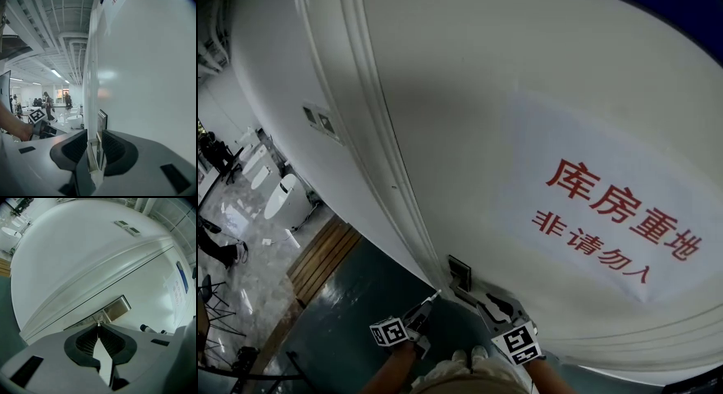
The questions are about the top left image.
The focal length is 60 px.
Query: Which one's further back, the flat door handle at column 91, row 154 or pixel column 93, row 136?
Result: pixel column 93, row 136
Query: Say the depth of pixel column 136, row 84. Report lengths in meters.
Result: 0.081 m
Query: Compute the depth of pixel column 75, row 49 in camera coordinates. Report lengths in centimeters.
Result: 129.8 cm
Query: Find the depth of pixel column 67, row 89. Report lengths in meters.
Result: 3.968 m
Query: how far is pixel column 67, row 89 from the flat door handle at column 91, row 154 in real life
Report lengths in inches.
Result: 174.3 in
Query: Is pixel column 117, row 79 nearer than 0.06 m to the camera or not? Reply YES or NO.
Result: NO
